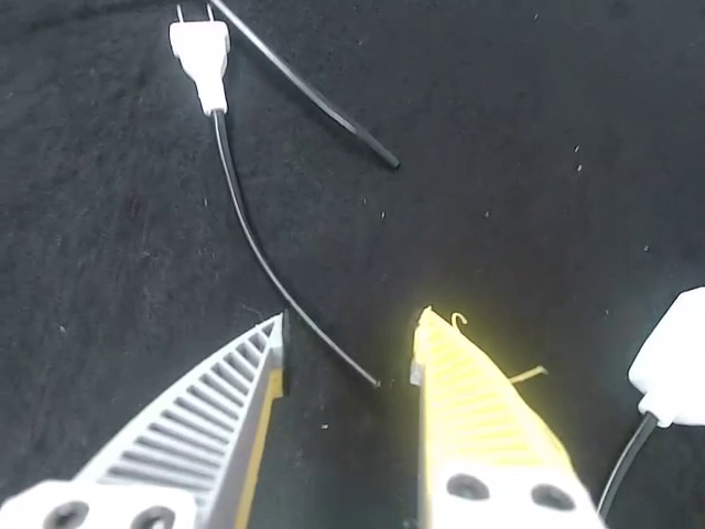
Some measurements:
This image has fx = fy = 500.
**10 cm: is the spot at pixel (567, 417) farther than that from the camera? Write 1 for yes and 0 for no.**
1

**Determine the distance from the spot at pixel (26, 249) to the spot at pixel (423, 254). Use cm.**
14.3 cm.

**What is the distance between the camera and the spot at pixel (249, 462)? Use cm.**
9.7 cm.

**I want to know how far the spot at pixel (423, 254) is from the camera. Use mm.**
196 mm.

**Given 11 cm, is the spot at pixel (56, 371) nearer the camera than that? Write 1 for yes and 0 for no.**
0

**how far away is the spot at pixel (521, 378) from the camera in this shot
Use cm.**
18.5 cm.

